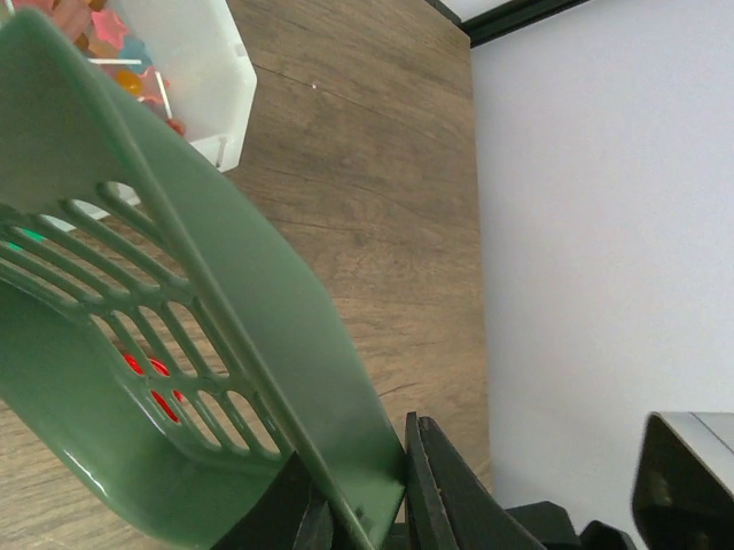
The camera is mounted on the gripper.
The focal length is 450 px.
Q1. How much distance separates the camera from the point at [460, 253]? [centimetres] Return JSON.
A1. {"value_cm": 57.6}

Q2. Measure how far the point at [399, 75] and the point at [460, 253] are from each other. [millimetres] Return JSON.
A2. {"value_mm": 226}

